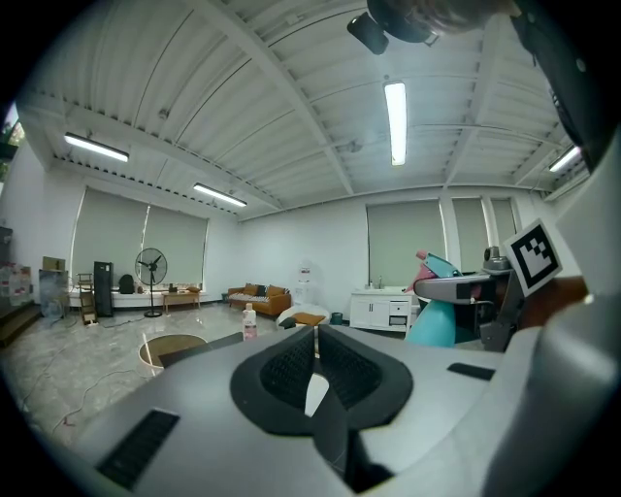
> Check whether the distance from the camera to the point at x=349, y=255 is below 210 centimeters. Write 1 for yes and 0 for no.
0
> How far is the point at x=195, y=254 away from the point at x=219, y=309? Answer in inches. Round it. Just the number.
64
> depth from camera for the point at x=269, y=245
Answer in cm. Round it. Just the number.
386
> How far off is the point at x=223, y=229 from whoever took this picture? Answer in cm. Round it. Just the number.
407
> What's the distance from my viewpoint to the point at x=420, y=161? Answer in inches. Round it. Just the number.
73
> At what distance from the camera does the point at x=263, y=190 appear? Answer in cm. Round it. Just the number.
310
